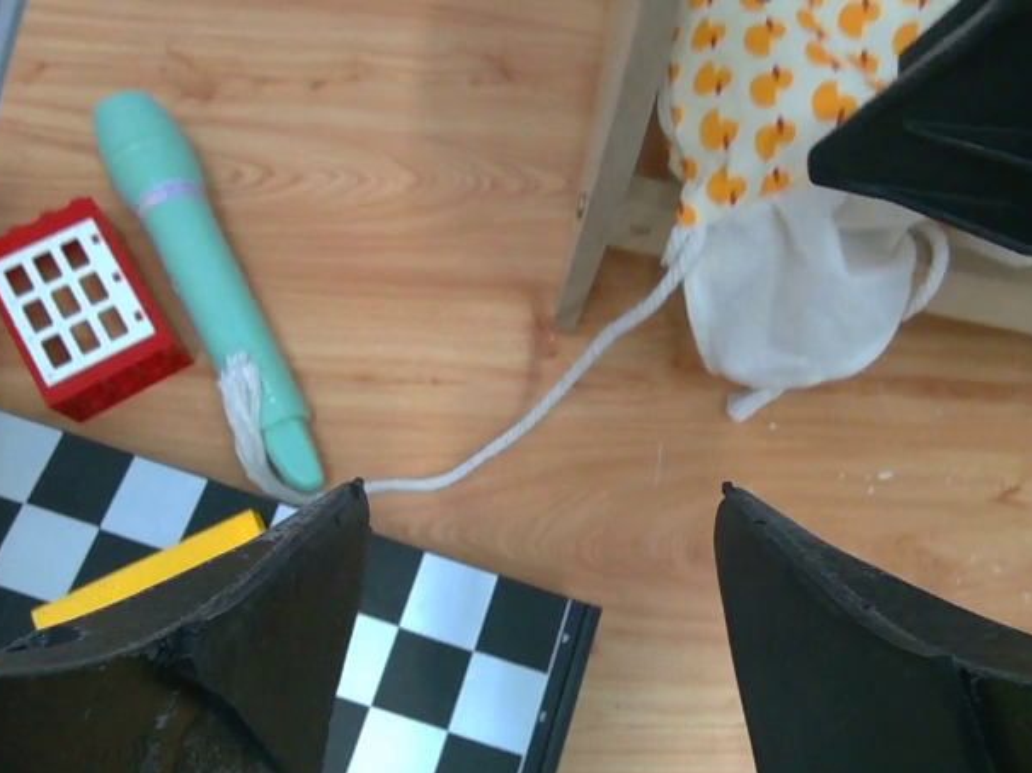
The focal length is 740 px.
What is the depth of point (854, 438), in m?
0.422
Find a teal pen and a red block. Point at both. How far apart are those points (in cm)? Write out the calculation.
Teal pen: pixel (150, 160), depth ≈ 37.5 cm
Red block: pixel (101, 348), depth ≈ 35.5 cm
Gap across the image ≈ 9.9 cm
Depth gap = 37.5 - 35.5 = 2.0 cm
Distance = √(gap across the image² + depth gap²) = √(9.9² + 2.0²) = 10.1 cm
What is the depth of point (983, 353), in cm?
44.6
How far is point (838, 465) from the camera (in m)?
0.416
